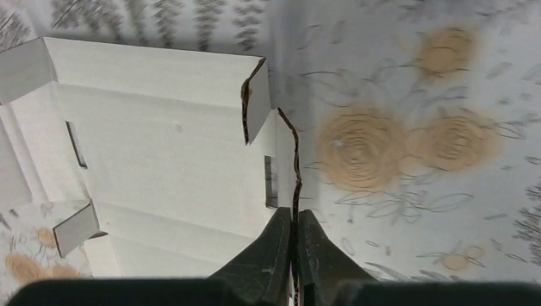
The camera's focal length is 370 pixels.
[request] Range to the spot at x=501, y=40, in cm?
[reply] 14 centimetres.
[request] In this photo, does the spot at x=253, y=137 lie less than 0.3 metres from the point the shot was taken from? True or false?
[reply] True.
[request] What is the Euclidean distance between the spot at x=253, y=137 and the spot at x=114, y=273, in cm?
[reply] 17 centimetres.
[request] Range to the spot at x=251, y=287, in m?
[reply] 0.07 metres.
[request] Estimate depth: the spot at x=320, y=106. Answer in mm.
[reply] 171 millimetres.
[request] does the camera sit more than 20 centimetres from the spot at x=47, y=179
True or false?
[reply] True.
